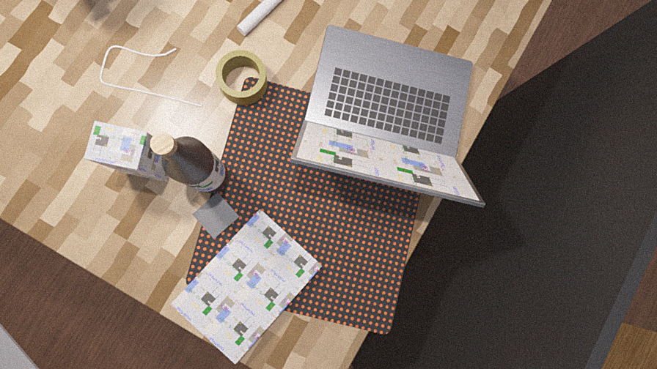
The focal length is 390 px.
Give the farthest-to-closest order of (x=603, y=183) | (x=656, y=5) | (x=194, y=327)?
(x=656, y=5)
(x=194, y=327)
(x=603, y=183)

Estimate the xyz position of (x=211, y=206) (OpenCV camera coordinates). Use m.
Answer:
(-0.240, 0.044, 0.805)

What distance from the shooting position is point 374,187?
2.775 ft

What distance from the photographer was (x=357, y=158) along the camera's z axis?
0.716 m

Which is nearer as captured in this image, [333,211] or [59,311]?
[333,211]

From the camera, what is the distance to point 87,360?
5.148 feet

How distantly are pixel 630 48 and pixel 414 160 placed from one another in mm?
531

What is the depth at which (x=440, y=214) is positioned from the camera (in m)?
1.381

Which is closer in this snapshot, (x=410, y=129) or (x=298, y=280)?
(x=298, y=280)

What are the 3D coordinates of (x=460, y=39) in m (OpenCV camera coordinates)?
(0.305, -0.334, 0.906)

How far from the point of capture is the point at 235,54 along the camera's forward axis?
0.804 m

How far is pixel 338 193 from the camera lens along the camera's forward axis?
0.837m

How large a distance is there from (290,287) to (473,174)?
0.793 meters

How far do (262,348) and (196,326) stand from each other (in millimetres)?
138

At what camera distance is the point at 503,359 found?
0.653m

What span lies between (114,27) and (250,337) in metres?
0.707

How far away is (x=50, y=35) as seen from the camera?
2.709ft
